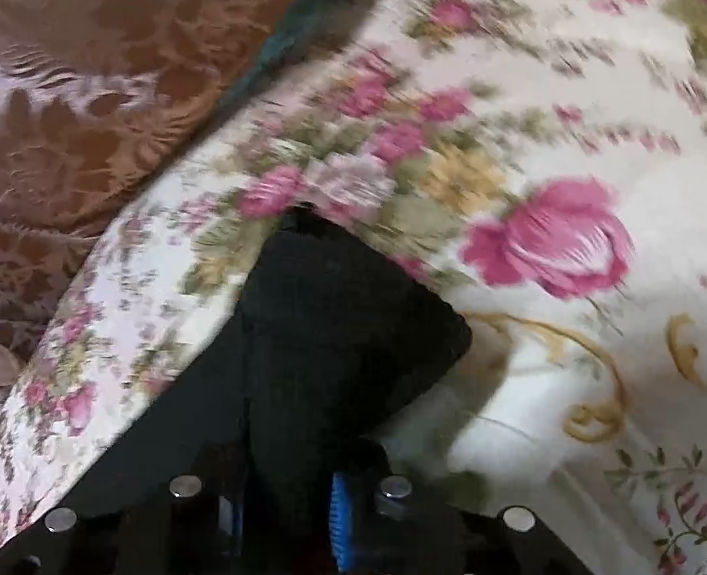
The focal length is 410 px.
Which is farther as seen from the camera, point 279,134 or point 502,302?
point 279,134

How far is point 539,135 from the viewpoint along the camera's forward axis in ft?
0.57

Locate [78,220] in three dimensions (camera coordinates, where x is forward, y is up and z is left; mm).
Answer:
(444, 95, 356)

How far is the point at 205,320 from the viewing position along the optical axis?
250mm

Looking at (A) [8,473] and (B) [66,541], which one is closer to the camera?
(B) [66,541]

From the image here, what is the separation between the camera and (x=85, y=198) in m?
0.42

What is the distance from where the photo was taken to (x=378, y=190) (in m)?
0.23

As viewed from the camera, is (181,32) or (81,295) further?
(81,295)

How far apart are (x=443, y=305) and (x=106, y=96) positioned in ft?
1.18

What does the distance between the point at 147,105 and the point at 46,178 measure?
15.9 cm

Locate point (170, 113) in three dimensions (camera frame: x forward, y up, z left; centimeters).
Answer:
(35.4, 17.9, 17.6)

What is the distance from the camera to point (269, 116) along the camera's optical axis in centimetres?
34.5

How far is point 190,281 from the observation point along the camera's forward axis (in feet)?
0.93

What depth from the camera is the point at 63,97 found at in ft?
0.93

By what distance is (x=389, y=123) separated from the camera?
0.25 meters

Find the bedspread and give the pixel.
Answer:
(583,145)

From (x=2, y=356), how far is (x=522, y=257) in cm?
58.5

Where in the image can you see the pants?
[338,317]

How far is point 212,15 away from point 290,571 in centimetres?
37.5
